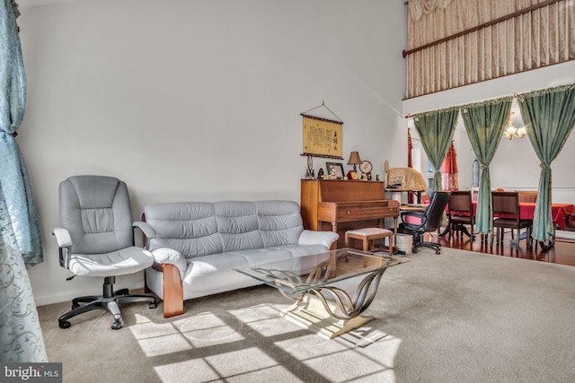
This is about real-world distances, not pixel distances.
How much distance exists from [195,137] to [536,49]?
5.23 meters

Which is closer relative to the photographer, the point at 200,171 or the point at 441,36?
the point at 200,171

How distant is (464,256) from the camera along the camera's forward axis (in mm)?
4867

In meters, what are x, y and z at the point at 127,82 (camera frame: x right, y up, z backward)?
(-1.65, 1.13, -3.28)

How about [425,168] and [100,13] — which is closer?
[100,13]

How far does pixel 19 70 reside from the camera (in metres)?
2.62

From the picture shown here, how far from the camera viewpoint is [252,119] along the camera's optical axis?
13.6ft

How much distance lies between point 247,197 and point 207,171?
2.11 feet

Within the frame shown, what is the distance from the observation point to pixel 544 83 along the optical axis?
4738 mm

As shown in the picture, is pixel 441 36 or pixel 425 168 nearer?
pixel 441 36

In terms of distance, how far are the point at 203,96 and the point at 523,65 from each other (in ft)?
16.0

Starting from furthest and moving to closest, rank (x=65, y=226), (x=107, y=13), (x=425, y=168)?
(x=425, y=168), (x=107, y=13), (x=65, y=226)

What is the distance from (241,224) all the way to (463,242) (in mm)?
4584

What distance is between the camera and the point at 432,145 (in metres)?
6.29

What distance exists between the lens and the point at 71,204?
9.07 feet

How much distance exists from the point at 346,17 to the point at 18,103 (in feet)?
15.4

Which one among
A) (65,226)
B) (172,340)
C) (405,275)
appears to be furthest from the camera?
(405,275)

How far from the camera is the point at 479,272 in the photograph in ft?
13.0

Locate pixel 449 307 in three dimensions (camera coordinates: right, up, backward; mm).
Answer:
(1419, -1014, -2787)

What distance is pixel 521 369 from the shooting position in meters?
1.81

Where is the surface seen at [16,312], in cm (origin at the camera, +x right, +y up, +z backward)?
(-69, -31, -82)

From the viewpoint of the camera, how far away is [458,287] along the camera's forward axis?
336cm

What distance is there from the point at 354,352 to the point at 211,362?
2.87 ft
